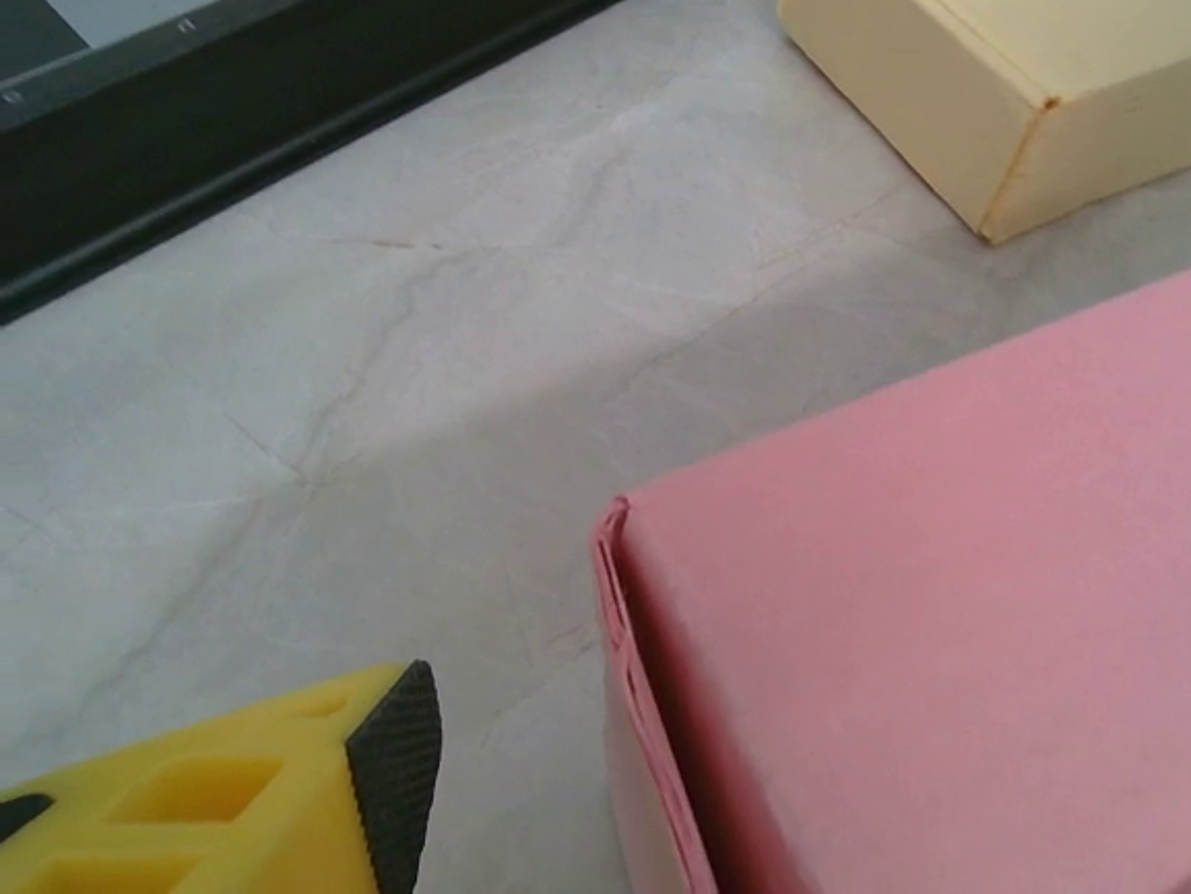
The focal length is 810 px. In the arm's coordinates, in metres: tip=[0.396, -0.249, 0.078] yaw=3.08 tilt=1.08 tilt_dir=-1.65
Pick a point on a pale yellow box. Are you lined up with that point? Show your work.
Pale yellow box: pixel (1053, 56)
Going straight down, the gripper lands at: (645, 780)
Error right in the image ~ 0.095 m
Error up in the image ~ 0.148 m
Image right, in the arm's axes = (cos(yaw), sin(yaw)) = (cos(3.08), sin(3.08)) = (-0.998, 0.062)
Image up, in the arm's axes = (-sin(yaw), cos(yaw)) = (-0.062, -0.998)
Move = error right * image right + error up * image up = 0.095 * (-0.998, 0.062) + 0.148 * (-0.062, -0.998) = (-0.104, -0.142) m
Target = tip + move = (0.396, -0.249) + (-0.104, -0.142) = (0.292, -0.391) m
Distance to move = sqrt((-0.104)**2 + (-0.142)**2) = 0.176 m
Lined up (within 0.02 m)? 0.176 >= 0.02, so no
